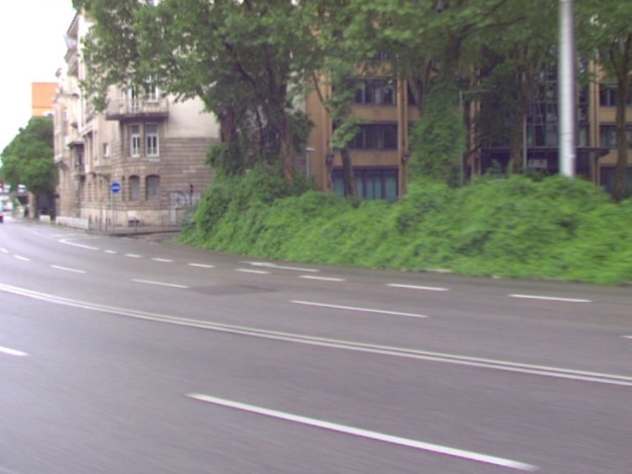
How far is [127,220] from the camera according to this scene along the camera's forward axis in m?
57.9

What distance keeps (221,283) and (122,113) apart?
3998 centimetres

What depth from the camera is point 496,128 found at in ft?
188

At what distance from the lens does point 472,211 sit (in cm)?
2342

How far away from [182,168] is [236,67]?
2663cm

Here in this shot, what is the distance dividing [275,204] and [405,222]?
770cm

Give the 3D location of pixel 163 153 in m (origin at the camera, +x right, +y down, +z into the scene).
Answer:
(-10.67, -5.66, 57.20)

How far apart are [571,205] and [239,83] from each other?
1615 cm

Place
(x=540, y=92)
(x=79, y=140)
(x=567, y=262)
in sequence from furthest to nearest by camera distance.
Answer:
(x=79, y=140)
(x=540, y=92)
(x=567, y=262)

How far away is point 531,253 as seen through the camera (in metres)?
20.8

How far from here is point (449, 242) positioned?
2283cm

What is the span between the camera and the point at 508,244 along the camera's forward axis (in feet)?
68.8

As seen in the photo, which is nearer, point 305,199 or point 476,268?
point 476,268

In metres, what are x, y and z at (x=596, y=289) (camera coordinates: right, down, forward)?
(6.02, 1.08, 18.39)

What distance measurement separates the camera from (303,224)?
29.2 metres

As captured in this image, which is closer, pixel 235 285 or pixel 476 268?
pixel 235 285

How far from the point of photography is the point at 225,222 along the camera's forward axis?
34469 mm

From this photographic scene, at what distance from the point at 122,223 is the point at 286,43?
1313 inches

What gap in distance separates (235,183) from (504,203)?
67.2ft

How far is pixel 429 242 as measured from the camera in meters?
23.1

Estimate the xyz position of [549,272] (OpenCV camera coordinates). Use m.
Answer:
(5.43, 0.79, 19.83)

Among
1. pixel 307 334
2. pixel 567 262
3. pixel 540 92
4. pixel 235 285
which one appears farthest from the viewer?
pixel 540 92
